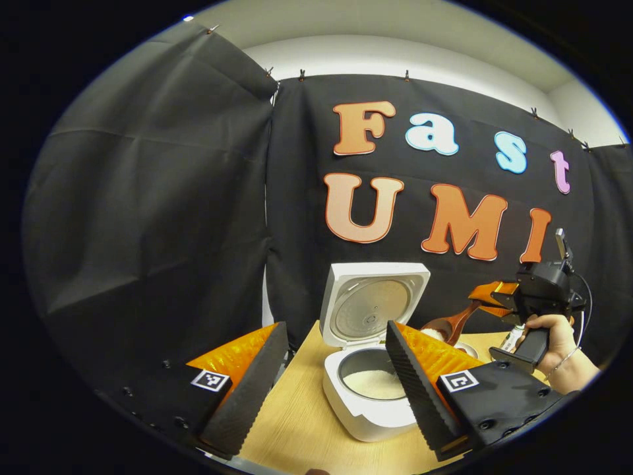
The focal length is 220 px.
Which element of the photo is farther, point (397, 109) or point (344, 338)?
point (397, 109)

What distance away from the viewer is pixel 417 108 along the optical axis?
2.172 feet

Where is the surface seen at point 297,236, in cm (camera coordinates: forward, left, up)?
(88.4, 8.2, 0.5)

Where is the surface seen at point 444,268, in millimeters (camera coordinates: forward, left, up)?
(714, -500, -139)

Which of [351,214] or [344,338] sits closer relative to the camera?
[344,338]

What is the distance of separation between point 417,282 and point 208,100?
0.839m

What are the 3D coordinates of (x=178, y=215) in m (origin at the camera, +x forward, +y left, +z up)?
(0.481, 0.376, 0.067)

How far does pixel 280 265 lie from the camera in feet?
3.044

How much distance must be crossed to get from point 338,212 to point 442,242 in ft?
1.409

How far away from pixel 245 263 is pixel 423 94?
1.127 m

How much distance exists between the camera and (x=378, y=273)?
33.9 centimetres

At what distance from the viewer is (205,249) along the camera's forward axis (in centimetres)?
58.6

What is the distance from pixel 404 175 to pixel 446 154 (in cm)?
21.5

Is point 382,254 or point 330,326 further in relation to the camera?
point 382,254

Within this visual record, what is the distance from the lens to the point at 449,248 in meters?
0.699

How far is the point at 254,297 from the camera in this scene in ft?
2.851

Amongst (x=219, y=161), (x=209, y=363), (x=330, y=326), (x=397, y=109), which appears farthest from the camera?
(x=397, y=109)

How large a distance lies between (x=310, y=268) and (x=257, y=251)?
0.809 feet

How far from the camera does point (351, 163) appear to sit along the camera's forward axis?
2.533ft

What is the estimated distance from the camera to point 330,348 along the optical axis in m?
0.629

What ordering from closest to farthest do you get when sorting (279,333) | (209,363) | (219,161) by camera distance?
(209,363) → (279,333) → (219,161)

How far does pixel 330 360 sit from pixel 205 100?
89.3 centimetres

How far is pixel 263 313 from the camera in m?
0.992
